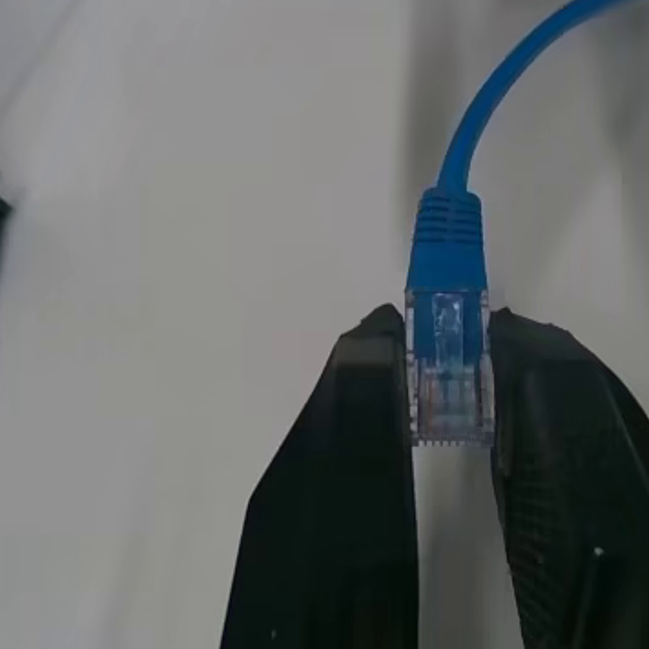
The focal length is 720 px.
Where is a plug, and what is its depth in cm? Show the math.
Location: (447, 294)
Edge pixels: (404, 319), (486, 316)
Apparent size = √((486 − 404)² + (319 − 316)²) = 82 px
Real size ≈ 1.1 cm
Distance from the camera = focal length × real size ÷ apparent size = 720 × 1.1 ÷ 82 = 9.7 cm
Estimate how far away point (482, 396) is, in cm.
8.8
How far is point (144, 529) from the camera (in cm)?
17.4
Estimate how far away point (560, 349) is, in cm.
8.0
